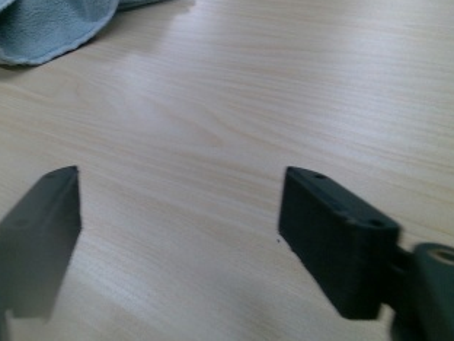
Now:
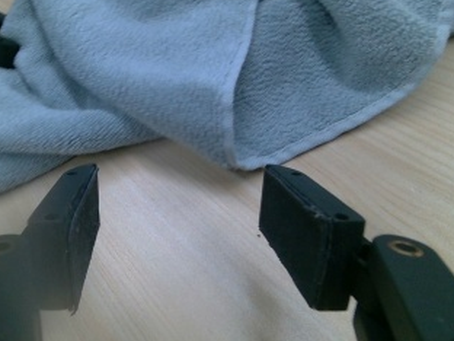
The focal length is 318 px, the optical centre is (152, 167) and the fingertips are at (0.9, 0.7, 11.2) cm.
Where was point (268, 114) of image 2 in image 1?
[39, 40]
